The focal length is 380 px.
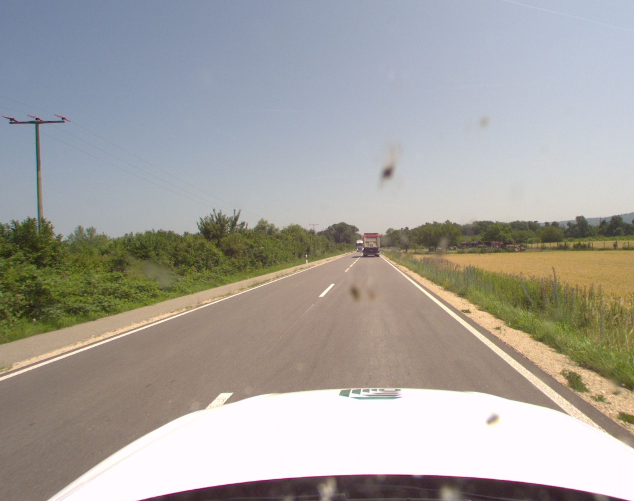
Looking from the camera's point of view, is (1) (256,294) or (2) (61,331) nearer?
(2) (61,331)

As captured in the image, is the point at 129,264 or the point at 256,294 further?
the point at 129,264

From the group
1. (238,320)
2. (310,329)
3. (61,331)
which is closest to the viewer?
(310,329)

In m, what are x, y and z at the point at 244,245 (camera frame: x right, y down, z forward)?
(-5.10, -0.41, 28.88)

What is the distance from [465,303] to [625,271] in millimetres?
18035

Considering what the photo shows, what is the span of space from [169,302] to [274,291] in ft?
13.4

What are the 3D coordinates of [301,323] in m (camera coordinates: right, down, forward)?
(-0.24, 1.45, 7.71)

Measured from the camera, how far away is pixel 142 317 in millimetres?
11852

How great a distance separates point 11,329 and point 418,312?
9.81 meters

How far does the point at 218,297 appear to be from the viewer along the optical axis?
15606mm

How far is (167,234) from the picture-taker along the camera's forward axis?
45174 millimetres

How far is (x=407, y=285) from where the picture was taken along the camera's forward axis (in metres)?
14.3

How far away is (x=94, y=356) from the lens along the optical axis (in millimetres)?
6565

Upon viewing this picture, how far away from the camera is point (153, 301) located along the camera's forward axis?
15788mm

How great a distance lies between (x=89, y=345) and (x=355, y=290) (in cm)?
801

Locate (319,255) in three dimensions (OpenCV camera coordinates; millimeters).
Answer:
(1040, 951, 70731)

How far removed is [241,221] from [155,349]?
35388mm

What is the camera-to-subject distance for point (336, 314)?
28.5ft

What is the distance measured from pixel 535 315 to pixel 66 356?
882 centimetres

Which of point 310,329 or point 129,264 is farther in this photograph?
point 129,264

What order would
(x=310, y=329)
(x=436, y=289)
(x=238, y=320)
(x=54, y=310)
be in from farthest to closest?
1. (x=436, y=289)
2. (x=54, y=310)
3. (x=238, y=320)
4. (x=310, y=329)

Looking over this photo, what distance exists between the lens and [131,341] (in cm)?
744

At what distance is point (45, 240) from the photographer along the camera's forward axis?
1046 inches
